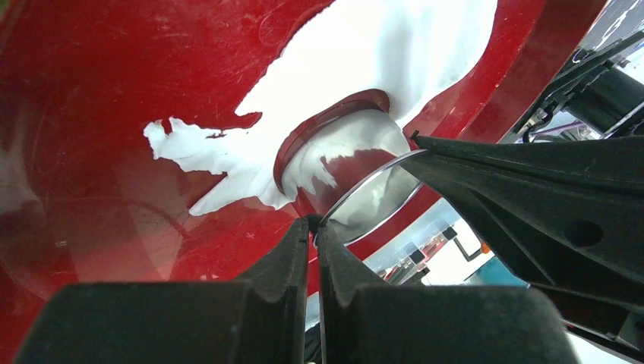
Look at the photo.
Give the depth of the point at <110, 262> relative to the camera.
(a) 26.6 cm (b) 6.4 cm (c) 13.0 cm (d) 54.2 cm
(c) 13.0 cm
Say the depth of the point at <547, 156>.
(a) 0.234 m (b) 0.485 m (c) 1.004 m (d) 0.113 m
(d) 0.113 m
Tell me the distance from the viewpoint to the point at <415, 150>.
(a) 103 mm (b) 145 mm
(b) 145 mm
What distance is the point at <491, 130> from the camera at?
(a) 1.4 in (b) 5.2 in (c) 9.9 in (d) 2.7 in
(c) 9.9 in
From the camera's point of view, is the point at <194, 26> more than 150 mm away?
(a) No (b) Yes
(a) No
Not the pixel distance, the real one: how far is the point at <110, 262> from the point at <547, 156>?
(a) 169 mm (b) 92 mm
(a) 169 mm
